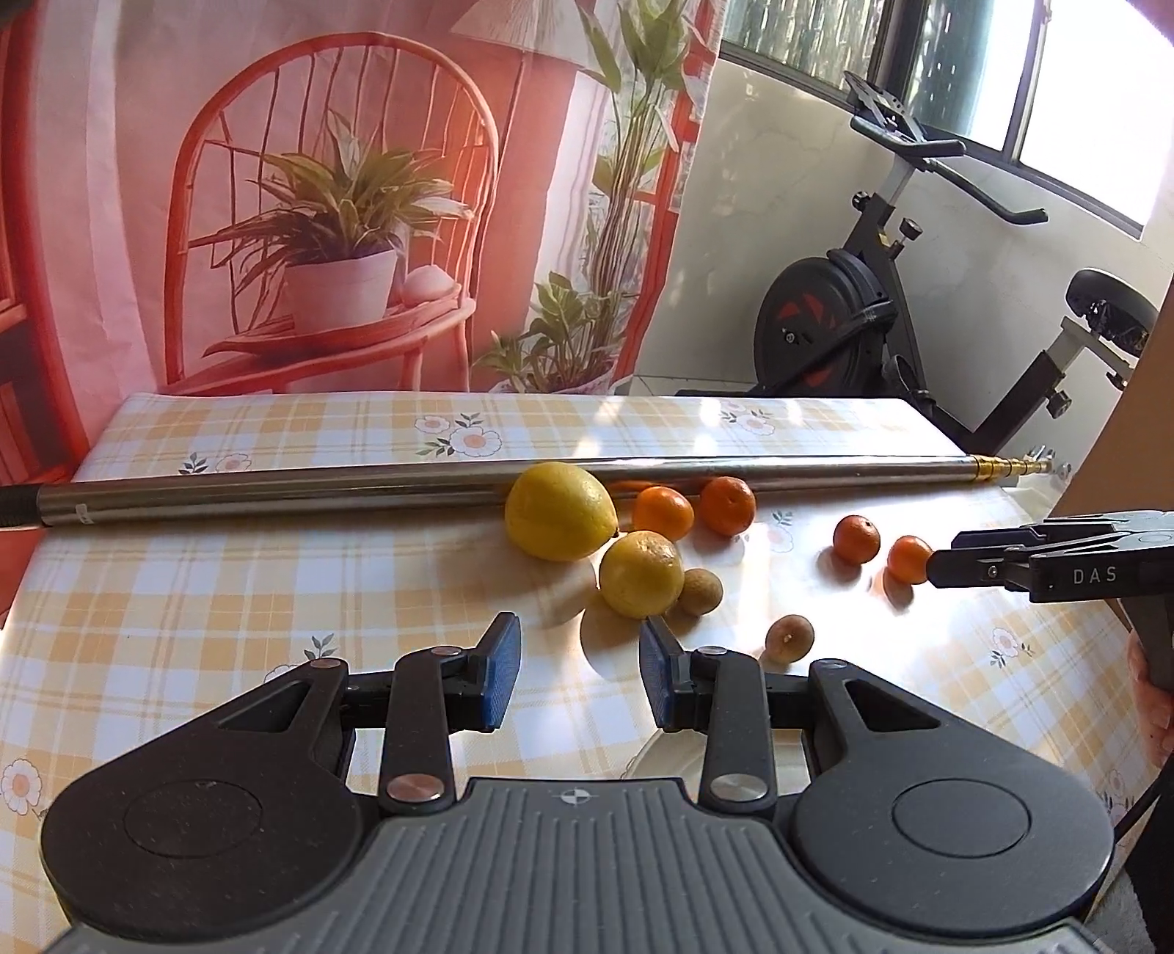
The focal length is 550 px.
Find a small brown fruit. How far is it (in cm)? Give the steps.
Position in the image: (703, 591)
Opposite edges: (696, 615), (707, 570)
Size in the image = √((707 − 696)² + (615 − 570)²) = 46 px
Real size ≈ 2.6 cm
Distance = focal length × real size / size in the image = 550 × 2.6 / 46 = 31.1 cm
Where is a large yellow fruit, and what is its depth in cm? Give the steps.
Position in the image: (560, 514)
Opposite edges: (520, 475), (595, 550)
Size in the image = √((595 − 520)² + (550 − 475)²) = 106 px
Real size ≈ 5.8 cm
Distance = focal length × real size / size in the image = 550 × 5.8 / 106 = 30.1 cm
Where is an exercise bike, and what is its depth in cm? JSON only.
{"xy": [833, 332], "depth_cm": 116.9}
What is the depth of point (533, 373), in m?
0.910
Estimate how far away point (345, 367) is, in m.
0.590
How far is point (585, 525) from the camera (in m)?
0.295
